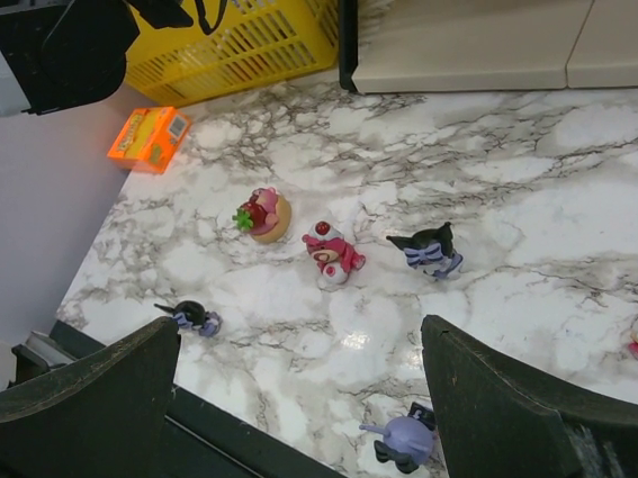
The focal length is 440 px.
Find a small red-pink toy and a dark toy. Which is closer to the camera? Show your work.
Small red-pink toy: at (337, 256), depth ≈ 41.6 cm
Dark toy: at (191, 315), depth ≈ 46.5 cm
Compare the depths: 41.6 < 46.5
Closer to the camera: small red-pink toy
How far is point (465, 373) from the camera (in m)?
0.106
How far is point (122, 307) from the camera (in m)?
0.631
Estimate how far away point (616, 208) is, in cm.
32.5
